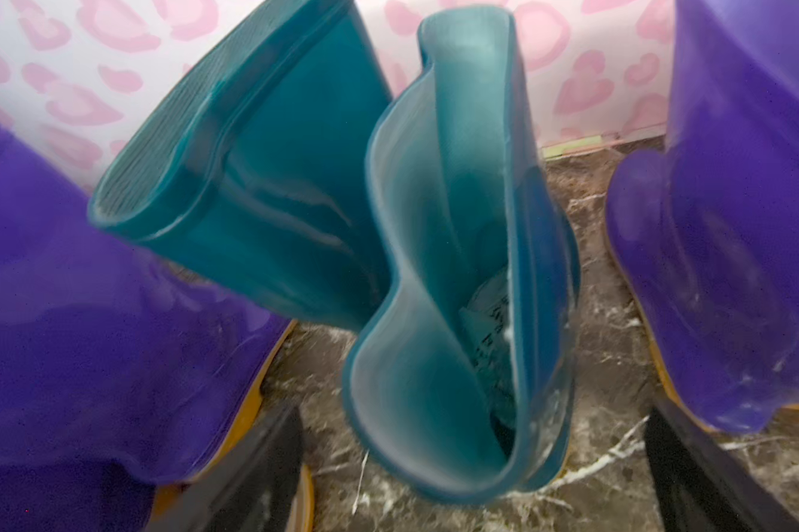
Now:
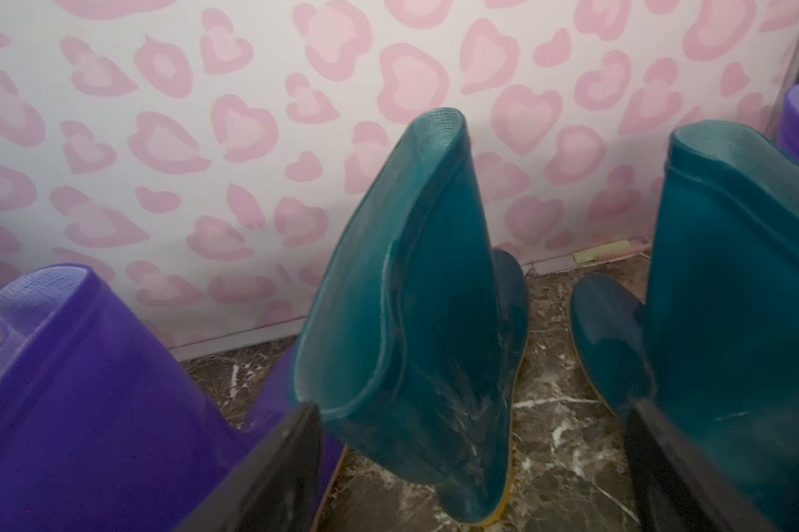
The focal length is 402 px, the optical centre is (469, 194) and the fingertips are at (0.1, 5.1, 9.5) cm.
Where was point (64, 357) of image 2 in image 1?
out of view
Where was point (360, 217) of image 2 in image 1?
[207, 66]
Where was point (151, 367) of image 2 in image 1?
[71, 218]
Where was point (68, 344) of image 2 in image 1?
out of view
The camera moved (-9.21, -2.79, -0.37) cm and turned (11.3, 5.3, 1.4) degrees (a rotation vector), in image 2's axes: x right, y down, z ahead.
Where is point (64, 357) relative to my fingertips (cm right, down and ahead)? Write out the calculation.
Same point in image 1: out of view, so can't triangulate
Estimated depth: about 17.4 cm
Right of the camera: about -17.6 cm
Down from the camera: about 6.6 cm
From the fingertips = (right, down, depth) - fingertips = (-17.6, 6.6, 17.4) - (0.1, 5.1, 9.5) = (-17.7, 1.5, 7.9) cm
Would the fingertips close on that exact spot? no
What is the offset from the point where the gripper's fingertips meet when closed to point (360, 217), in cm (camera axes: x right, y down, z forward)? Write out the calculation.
Same point in image 1: (207, 66)
Lens distortion: small
Without the rotation = (207, 66) rotated by (-11.3, -5.3, -1.4) degrees = (161, 151)
Parallax in x = 161 - 360 = -199 px
Pixels from centre = 161 - 469 = -308 px
Depth = (focal length * move right - pixels from centre * move ahead) / parallax = (402 * (-9.21) - (-308) * (-0.37)) / (-199) = (-3702.42 - 113.96) / (-199) = -3816.38 / (-199) = 19.2 cm
Right of the camera = (x - centre x) * depth / focal length = (360 - 469) * 19.2 / 402 = -5.2 cm
Down from the camera = (y - centre y) * depth / focal length = (217 - 194) * 19.2 / 402 = 1.1 cm
From the fingertips = (right, down, depth) - fingertips = (-5.2, 1.1, 19.2) - (0.1, 5.1, 9.5) = (-5.3, -4.0, 9.7) cm
Would the fingertips close on that exact spot? no
